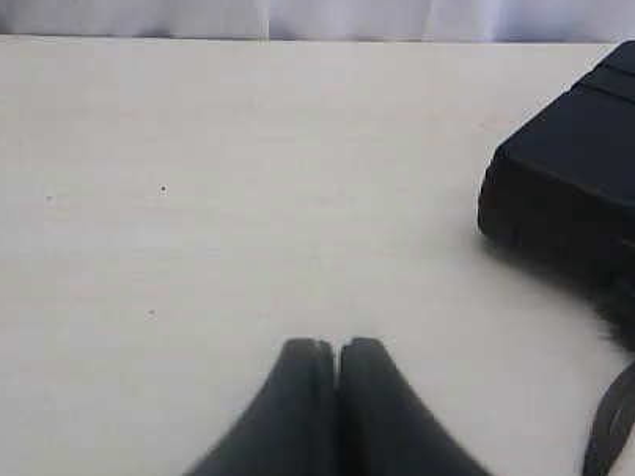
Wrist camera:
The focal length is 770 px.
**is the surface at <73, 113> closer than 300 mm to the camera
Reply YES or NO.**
NO.

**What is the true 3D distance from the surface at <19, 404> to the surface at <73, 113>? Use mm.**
254 mm.

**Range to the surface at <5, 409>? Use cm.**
33.0 cm.

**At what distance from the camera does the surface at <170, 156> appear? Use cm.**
49.2 cm.

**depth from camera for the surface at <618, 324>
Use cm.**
37.4 cm.

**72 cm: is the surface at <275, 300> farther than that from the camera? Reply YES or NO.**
NO.

